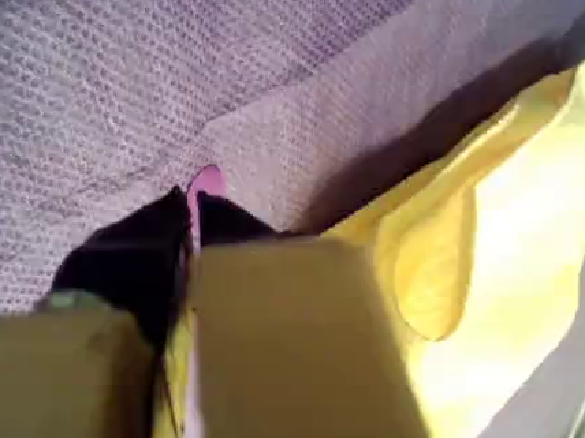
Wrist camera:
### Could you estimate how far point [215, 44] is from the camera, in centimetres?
11

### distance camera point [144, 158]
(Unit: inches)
4

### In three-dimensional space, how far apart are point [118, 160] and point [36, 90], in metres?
0.02

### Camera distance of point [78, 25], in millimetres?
91

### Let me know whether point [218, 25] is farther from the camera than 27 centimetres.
no

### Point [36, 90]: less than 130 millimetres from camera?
yes

